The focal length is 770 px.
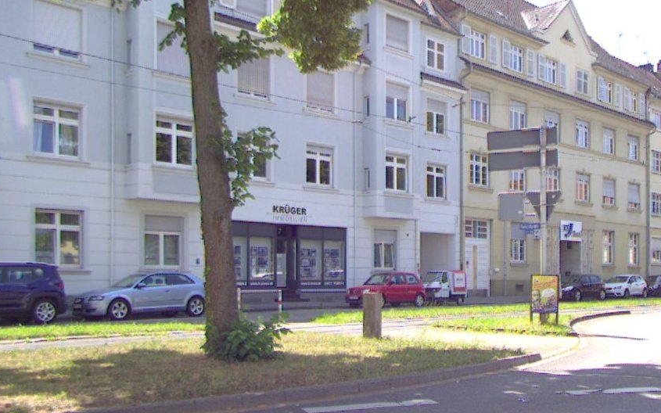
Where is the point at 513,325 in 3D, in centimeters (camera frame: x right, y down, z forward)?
(409, 252, 1668)

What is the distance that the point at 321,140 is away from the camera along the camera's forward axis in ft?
114

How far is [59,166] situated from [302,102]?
432 inches

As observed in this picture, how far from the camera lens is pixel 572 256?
161ft

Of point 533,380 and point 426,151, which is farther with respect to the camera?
point 426,151

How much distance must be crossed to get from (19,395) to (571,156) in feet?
150

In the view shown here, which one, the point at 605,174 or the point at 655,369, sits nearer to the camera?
the point at 655,369

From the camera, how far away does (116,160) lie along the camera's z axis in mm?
28059

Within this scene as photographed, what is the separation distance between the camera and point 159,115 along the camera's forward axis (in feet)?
107

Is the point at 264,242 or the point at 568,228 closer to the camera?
the point at 264,242

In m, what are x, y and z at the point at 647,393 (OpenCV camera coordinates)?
(3.54, 2.00, 8.19)

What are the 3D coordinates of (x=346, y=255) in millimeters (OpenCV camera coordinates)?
(806, 2165, 35114)

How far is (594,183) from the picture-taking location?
50808mm

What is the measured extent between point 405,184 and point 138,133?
542 inches

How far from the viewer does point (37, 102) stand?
26874 mm

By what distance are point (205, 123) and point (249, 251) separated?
69.0 ft

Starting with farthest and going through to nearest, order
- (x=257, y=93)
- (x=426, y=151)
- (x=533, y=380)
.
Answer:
1. (x=426, y=151)
2. (x=257, y=93)
3. (x=533, y=380)

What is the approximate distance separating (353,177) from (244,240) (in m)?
6.65

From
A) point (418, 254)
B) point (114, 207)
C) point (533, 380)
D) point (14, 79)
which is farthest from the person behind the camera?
point (418, 254)

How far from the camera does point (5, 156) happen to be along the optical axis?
2561 centimetres

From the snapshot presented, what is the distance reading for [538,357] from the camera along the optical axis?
11067 mm

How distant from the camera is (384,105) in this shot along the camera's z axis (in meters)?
40.0

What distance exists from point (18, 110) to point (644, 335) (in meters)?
20.4
